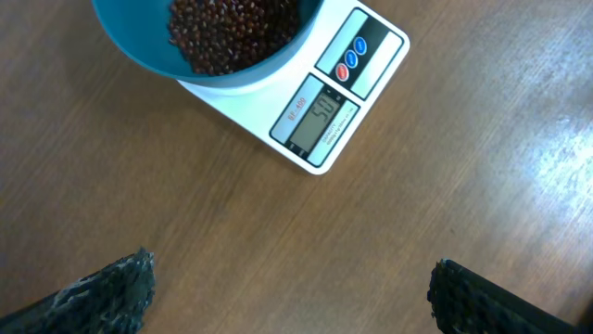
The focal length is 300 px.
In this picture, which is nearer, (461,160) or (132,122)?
(461,160)

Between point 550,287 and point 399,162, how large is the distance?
0.168m

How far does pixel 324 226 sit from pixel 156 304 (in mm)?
179

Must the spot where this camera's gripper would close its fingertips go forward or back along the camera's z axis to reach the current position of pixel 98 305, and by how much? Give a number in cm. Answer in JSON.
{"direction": "back", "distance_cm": 2.6}

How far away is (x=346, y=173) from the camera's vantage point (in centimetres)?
28.2

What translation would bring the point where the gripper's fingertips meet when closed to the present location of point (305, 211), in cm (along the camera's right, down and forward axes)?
(0.8, 0.8, 18.8)

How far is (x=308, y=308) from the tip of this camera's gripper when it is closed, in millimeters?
205

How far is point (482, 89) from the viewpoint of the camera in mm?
277

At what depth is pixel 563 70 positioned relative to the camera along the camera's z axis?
0.273 m

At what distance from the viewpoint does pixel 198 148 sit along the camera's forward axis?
0.296 m

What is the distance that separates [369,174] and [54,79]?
0.342 metres

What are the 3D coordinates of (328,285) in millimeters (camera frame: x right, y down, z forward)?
(29, 108, 276)

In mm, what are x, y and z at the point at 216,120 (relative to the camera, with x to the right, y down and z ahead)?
(-80, -47, 297)

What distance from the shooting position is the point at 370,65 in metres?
0.271

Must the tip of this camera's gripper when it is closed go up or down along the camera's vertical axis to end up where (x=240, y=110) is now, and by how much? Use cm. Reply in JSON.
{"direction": "up", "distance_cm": 8.5}

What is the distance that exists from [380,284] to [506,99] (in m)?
0.205

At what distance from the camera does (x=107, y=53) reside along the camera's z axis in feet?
1.028

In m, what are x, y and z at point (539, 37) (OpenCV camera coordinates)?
(0.225, -0.121, 0.277)

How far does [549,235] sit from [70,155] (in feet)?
1.526

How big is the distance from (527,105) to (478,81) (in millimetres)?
49

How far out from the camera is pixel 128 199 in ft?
0.980

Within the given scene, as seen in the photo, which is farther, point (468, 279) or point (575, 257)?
point (575, 257)

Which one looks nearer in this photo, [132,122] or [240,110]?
[240,110]

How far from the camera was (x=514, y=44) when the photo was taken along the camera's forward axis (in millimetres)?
278

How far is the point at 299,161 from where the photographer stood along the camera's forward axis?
10.64 inches
